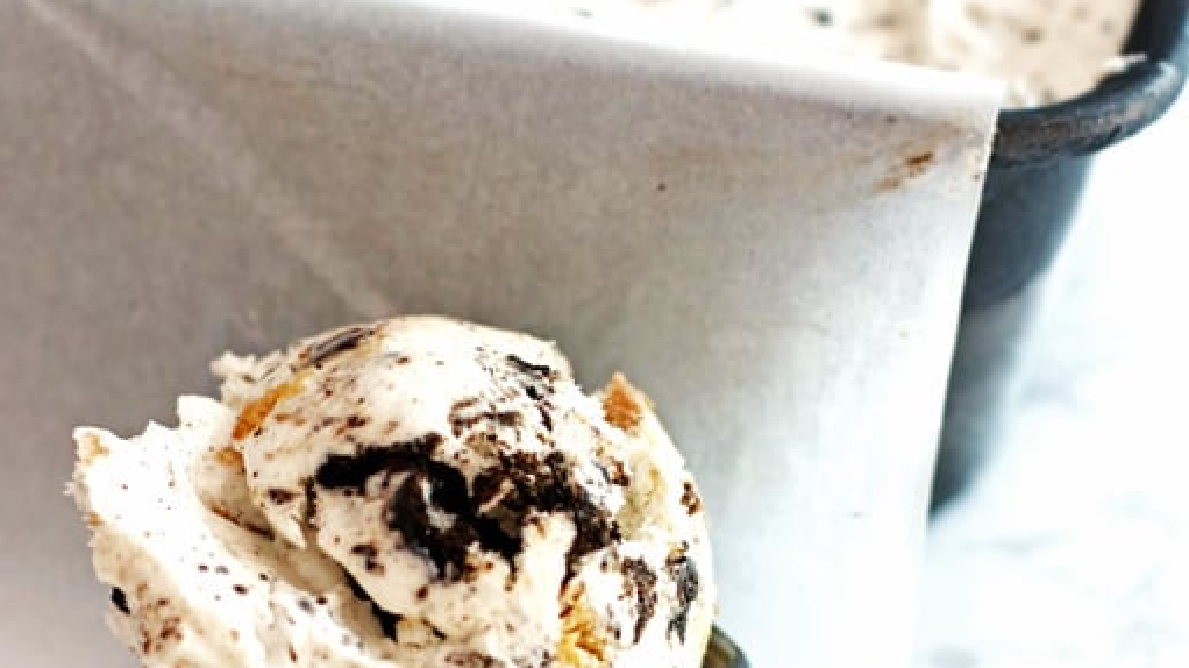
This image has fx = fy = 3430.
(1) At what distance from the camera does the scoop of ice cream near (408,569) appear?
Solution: 13.9in
